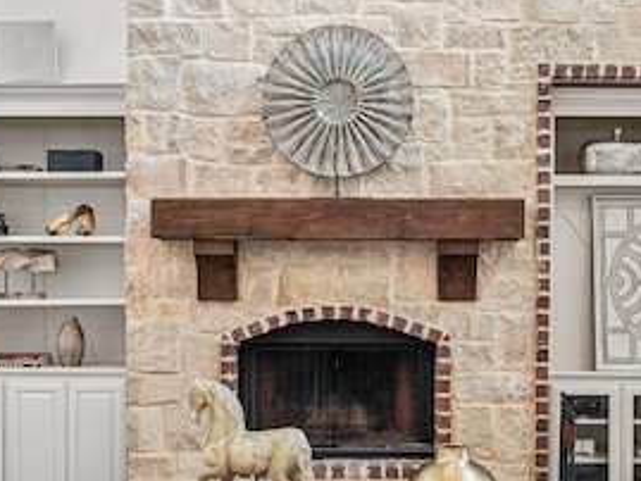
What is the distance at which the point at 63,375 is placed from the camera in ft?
16.1

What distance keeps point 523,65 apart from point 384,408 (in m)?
1.69

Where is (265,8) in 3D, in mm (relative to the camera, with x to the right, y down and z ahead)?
(-243, -1036, 4672)

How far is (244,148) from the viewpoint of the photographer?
183 inches

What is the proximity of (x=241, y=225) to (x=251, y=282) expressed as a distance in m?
0.31

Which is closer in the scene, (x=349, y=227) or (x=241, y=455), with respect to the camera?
(x=241, y=455)

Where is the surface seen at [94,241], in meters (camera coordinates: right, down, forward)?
(-1.12, 0.01, 5.11)

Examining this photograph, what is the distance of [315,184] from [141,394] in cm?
123

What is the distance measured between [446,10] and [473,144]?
0.61 meters

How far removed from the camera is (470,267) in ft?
14.9

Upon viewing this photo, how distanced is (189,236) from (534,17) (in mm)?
1824

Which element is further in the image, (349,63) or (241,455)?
(349,63)

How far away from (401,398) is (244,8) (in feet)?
6.31

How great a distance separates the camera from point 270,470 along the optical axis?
9.49ft

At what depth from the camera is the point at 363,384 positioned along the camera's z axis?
4.78 m

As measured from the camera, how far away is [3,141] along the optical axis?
217 inches

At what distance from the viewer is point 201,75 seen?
15.3 feet

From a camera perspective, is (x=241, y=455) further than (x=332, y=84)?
No

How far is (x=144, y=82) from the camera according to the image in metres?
4.66

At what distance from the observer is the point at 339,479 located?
4.53 m

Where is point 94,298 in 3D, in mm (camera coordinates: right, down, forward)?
(-1179, 308, 5365)
